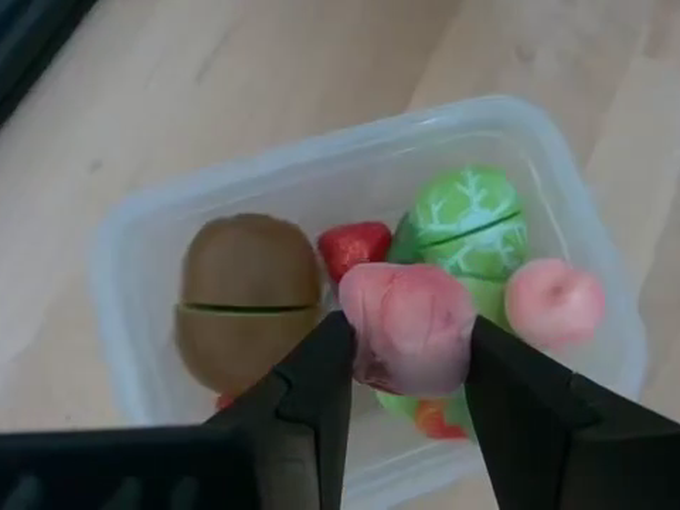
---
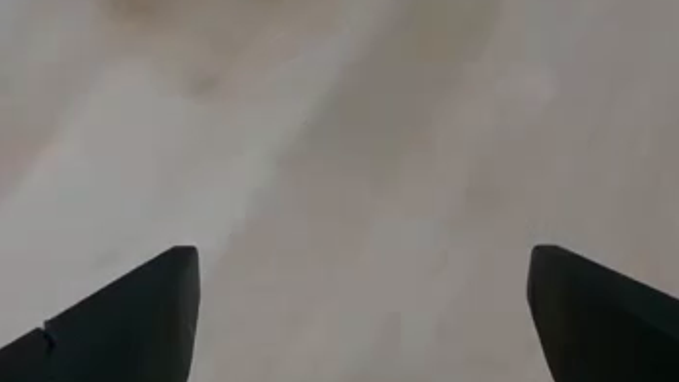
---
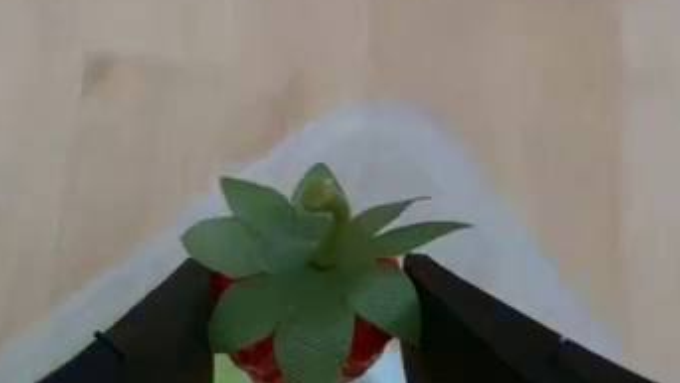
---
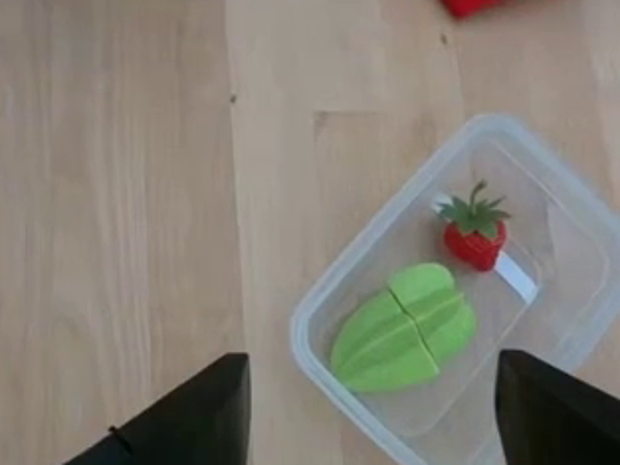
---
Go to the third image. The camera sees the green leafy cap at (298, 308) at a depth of 9.2 centimeters.
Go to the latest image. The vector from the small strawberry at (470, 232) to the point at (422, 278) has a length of 4.2 centimeters.
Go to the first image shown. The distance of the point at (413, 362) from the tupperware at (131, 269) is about 15.6 centimeters.
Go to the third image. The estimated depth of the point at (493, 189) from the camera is 22.9 centimeters.
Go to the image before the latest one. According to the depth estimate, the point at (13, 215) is 18.1 centimeters from the camera.
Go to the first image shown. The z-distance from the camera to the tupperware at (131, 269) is 20.7 centimeters.
